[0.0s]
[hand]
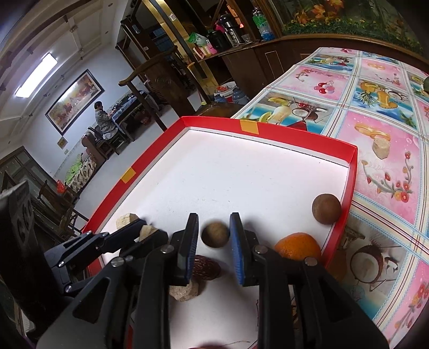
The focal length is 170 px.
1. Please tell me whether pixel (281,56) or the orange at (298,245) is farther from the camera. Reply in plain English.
Of pixel (281,56) and the orange at (298,245), the camera is farther from pixel (281,56).
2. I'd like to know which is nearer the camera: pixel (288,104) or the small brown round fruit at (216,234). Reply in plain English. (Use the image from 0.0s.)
Between pixel (288,104) and the small brown round fruit at (216,234), the one more in the foreground is the small brown round fruit at (216,234).
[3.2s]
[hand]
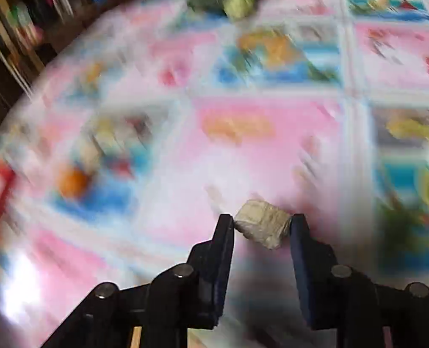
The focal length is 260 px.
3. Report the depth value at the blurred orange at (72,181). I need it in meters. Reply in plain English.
The camera is separated from the blurred orange at (72,181) by 0.21 metres.
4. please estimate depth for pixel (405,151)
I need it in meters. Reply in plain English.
The distance from the camera to pixel (405,151) is 0.14 metres.
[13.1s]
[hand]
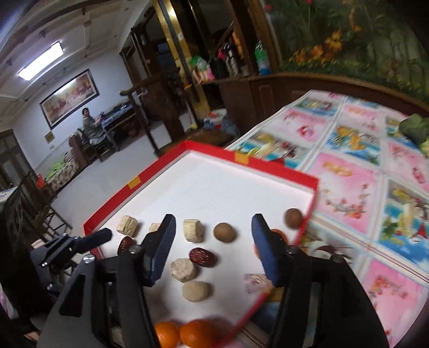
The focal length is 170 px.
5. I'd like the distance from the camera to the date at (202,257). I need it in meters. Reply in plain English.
In this image, the depth of the date at (202,257) is roughly 0.15 metres.
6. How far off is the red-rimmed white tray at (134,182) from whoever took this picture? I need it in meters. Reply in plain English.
The red-rimmed white tray at (134,182) is at a depth of 0.27 metres.
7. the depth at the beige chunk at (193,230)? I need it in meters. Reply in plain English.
Relative to the camera, the beige chunk at (193,230) sits at a depth of 0.17 metres.
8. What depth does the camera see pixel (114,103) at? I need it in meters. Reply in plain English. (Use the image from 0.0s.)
The camera is separated from pixel (114,103) by 3.75 metres.
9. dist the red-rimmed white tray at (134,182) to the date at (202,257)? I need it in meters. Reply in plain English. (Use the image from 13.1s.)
Measured point to point, the red-rimmed white tray at (134,182) and the date at (202,257) are 0.18 metres apart.
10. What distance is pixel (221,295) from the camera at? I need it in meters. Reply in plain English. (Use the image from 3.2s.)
Pixel (221,295) sits 0.08 metres from the camera.
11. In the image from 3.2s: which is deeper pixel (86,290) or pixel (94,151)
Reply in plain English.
Comparing pixel (86,290) with pixel (94,151), the object at greater depth is pixel (94,151).
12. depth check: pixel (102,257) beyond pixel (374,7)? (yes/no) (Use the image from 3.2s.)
No
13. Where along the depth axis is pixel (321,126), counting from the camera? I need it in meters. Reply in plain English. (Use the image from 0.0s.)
Seen from the camera, pixel (321,126) lies at a depth of 0.17 metres.
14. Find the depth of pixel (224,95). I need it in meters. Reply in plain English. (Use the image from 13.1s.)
Pixel (224,95) appears at a camera distance of 1.54 metres.
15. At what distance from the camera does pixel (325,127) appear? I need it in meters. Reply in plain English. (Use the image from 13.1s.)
Pixel (325,127) appears at a camera distance of 0.30 metres.
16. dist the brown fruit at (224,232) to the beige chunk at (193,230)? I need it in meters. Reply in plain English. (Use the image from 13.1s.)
The Euclidean distance from the brown fruit at (224,232) to the beige chunk at (193,230) measures 0.03 metres.
